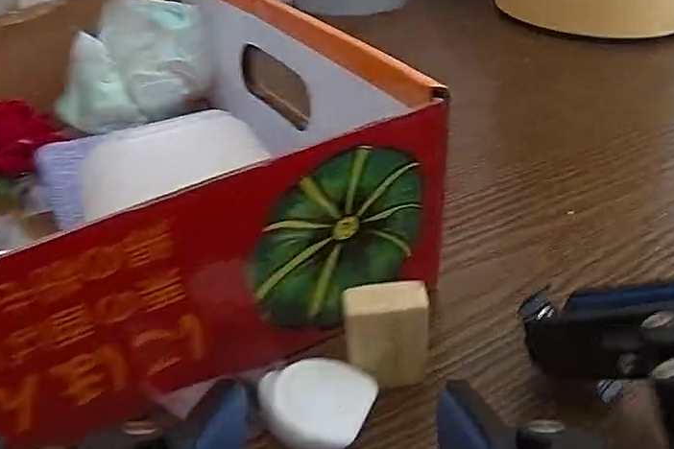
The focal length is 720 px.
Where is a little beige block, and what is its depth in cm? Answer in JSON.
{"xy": [386, 315], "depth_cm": 18.8}
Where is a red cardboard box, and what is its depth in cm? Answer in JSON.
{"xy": [56, 341], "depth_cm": 16.7}
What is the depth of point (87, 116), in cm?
32.0
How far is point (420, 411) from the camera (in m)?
0.197
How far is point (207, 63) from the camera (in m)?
0.337
